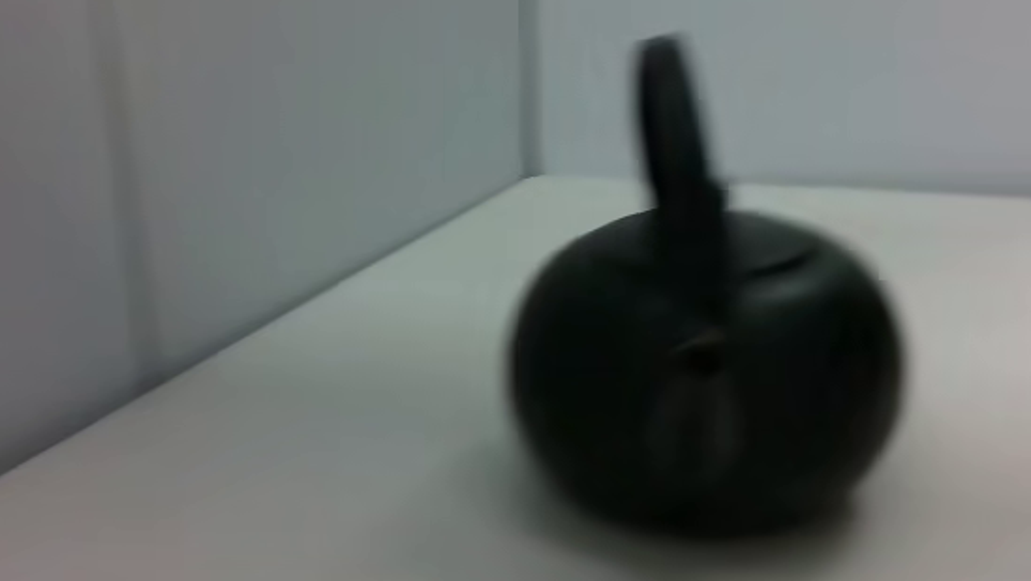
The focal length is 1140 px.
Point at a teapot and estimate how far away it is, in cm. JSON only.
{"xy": [705, 392], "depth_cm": 30.2}
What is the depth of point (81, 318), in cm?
49.0
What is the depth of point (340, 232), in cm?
64.7
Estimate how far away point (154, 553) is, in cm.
39.2
